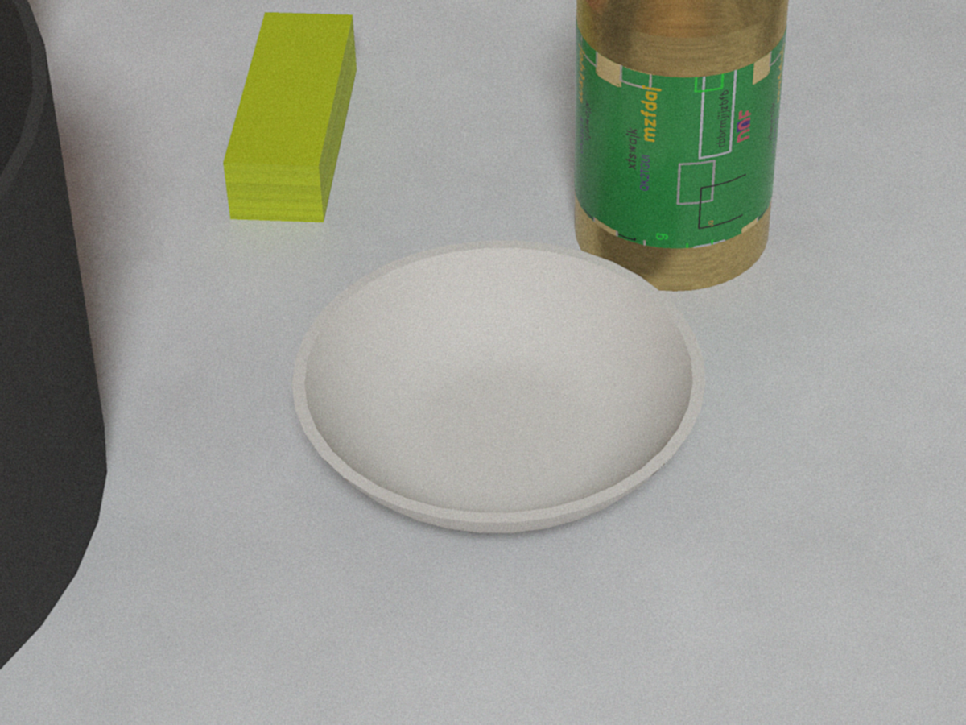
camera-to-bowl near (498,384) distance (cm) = 56
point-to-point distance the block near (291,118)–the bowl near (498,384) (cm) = 11
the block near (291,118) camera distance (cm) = 62
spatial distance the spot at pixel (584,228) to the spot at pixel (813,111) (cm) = 9
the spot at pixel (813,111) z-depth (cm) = 65
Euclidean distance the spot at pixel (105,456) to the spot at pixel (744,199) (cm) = 18
